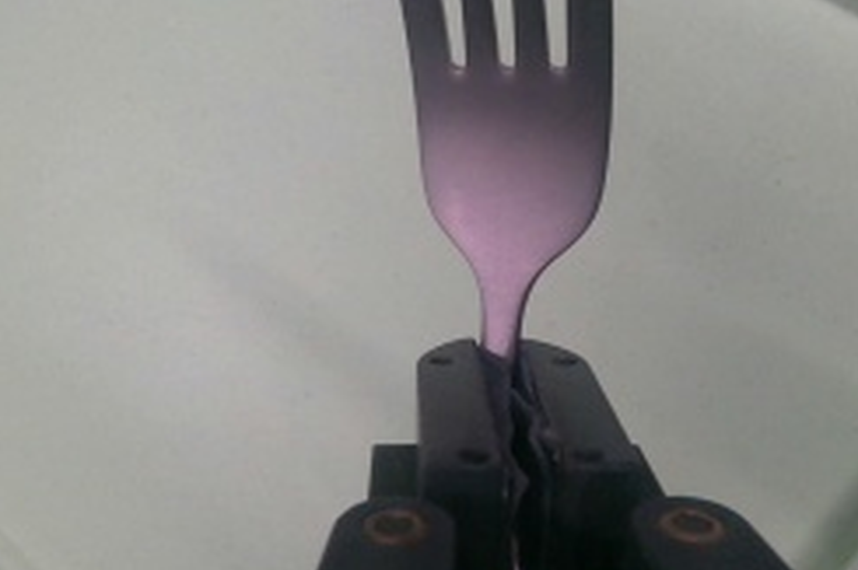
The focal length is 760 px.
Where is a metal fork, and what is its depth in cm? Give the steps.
Position in the image: (516, 120)
Opposite edges: (421, 148), (607, 148)
Size in pixels = 607 − 421 = 186 px
True size ≈ 2.4 cm
Distance = focal length × true size ÷ size in pixels = 760 × 2.4 ÷ 186 = 9.8 cm
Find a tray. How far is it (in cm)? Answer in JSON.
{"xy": [82, 281], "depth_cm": 22.5}
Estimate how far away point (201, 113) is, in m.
0.221
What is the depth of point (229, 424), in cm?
21.1
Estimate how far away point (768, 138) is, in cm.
18.3
